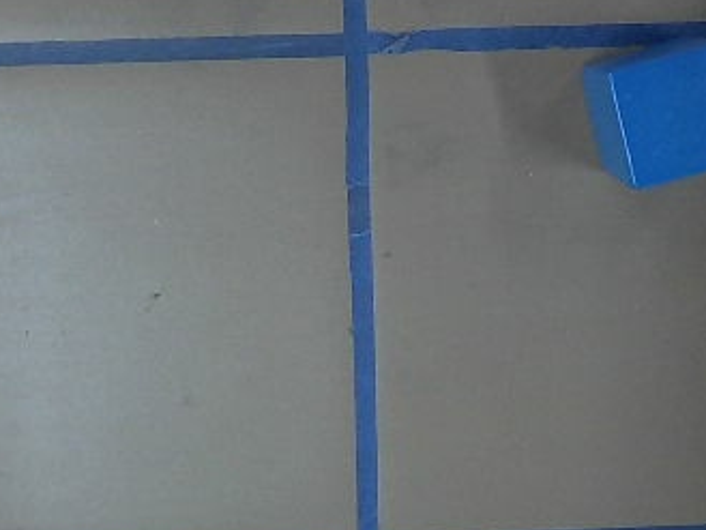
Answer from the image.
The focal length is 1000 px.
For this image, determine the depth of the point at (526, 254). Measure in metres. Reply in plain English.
Looks like 0.453 metres.
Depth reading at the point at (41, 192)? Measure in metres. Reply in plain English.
It's roughly 0.446 metres from the lens.
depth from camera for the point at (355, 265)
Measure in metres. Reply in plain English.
It's about 0.454 metres away.
